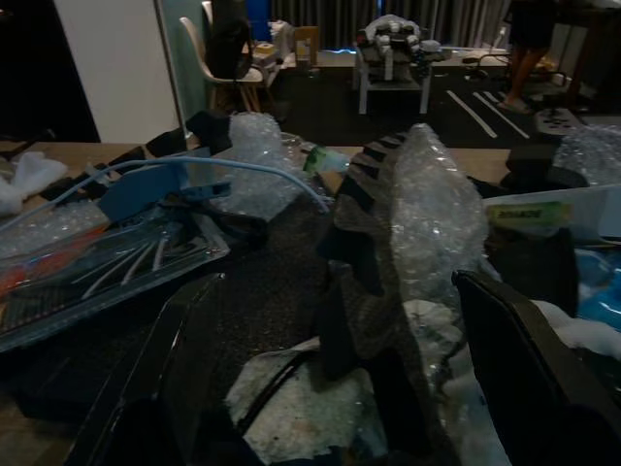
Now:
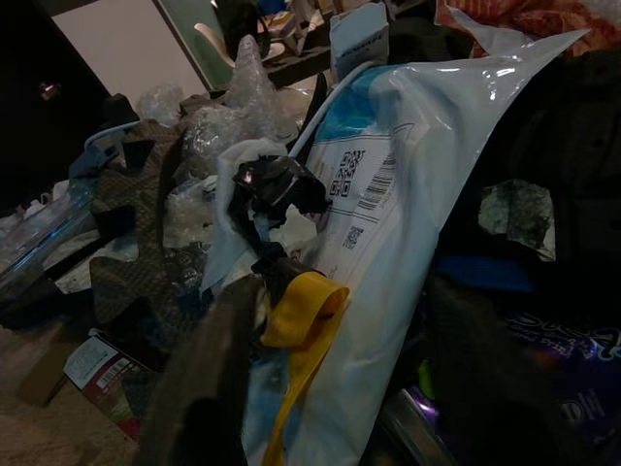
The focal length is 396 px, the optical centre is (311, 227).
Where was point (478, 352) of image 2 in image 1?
on the gripper
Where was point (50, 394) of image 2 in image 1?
out of view
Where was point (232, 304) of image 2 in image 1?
on the gripper
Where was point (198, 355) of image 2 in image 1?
on the gripper
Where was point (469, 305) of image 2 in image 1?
on the gripper
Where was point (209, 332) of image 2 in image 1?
on the gripper
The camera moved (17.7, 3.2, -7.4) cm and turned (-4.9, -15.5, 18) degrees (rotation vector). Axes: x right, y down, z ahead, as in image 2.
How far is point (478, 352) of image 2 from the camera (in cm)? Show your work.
In image 1: it moves with the camera, so can't triangulate
Estimated depth: about 7.3 cm
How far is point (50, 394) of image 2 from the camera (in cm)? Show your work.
In image 1: out of view, so can't triangulate
Estimated depth: about 27.4 cm
